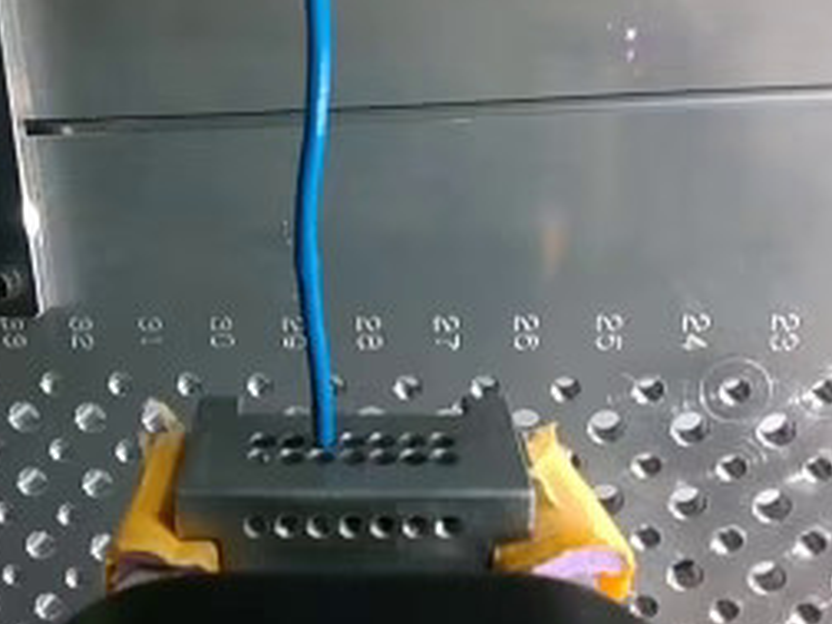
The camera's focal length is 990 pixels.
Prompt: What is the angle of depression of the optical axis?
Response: About 74 degrees.

